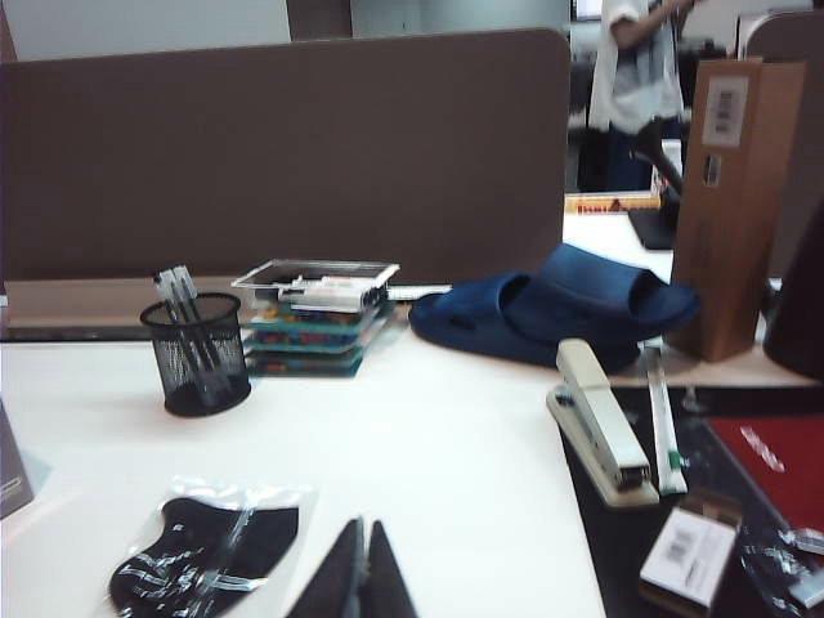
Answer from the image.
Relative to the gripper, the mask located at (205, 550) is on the left.
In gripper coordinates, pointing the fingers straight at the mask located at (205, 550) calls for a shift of 14.1 centimetres to the left and 26.9 centimetres down.
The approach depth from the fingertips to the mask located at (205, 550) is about 19.0 centimetres.
